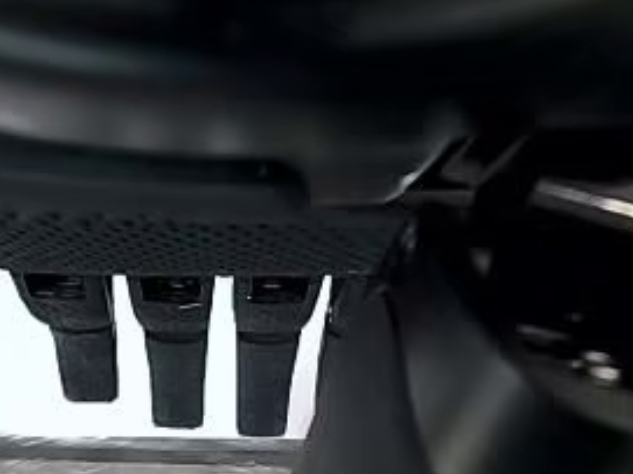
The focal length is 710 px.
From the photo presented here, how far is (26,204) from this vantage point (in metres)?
0.07

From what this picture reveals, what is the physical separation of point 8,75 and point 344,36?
2.4 centimetres

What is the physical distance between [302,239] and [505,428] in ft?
0.09

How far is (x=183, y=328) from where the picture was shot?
0.455ft

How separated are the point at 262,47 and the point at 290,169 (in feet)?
0.04

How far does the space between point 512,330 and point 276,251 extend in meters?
0.03

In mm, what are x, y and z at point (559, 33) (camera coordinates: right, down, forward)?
(16, -13, 54)

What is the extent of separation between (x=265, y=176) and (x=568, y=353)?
3.1cm

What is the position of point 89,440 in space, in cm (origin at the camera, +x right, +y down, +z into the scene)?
(-20.2, 17.8, 59.7)

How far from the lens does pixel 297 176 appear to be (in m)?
0.06

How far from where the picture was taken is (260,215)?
6.9 centimetres

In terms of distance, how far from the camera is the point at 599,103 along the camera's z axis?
0.06 metres

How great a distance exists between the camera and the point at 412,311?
0.212ft

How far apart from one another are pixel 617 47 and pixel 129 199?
1.57 inches

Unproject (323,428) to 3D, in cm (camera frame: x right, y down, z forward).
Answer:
(0.1, 2.0, 7.3)

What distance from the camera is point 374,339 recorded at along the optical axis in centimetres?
6.7

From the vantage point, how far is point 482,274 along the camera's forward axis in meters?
0.06

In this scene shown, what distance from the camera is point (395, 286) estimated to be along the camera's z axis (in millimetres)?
67
